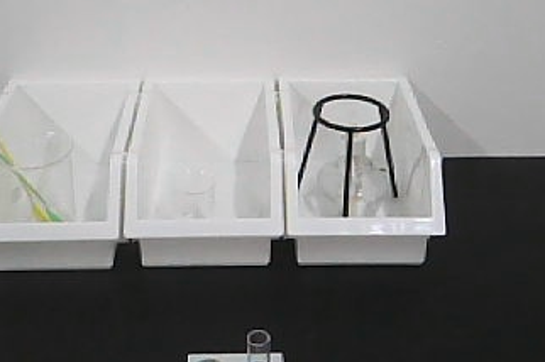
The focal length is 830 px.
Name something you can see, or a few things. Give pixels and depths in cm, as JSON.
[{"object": "small clear glass beaker", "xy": [188, 205], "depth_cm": 92.8}]
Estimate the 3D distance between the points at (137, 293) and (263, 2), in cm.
35.3
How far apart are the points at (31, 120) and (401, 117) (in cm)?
43.8
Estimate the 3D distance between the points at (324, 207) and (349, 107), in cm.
13.0
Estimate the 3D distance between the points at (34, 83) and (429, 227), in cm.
48.0
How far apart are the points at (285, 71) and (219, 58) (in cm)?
8.0
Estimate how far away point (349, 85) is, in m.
0.985
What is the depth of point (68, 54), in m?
0.972
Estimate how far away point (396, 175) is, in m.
0.959
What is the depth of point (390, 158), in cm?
99.0
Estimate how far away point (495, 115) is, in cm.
101.8
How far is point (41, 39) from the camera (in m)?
0.960
